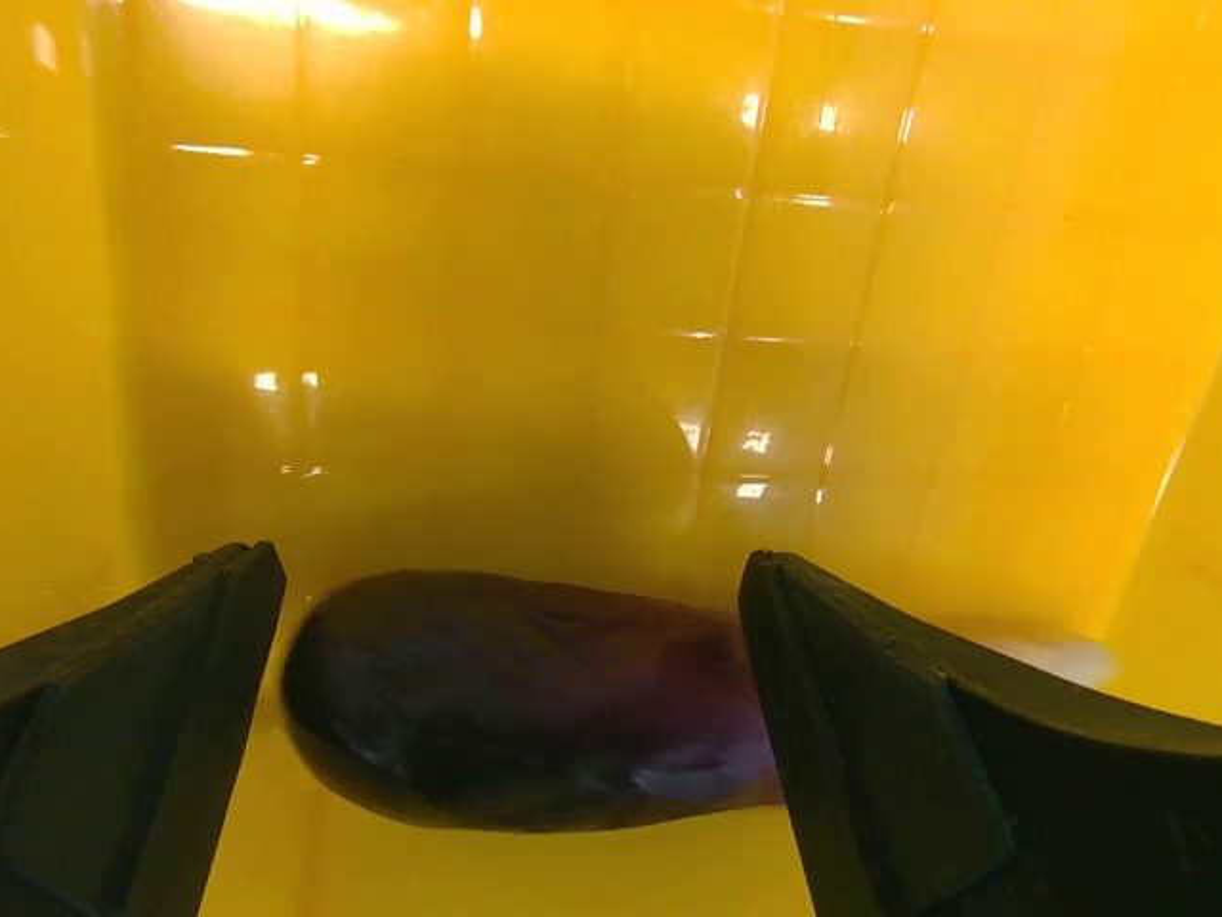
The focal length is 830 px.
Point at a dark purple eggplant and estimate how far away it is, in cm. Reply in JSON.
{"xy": [508, 705], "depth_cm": 14.1}
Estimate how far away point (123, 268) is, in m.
0.137
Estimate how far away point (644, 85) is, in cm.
13.7
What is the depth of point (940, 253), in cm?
15.6
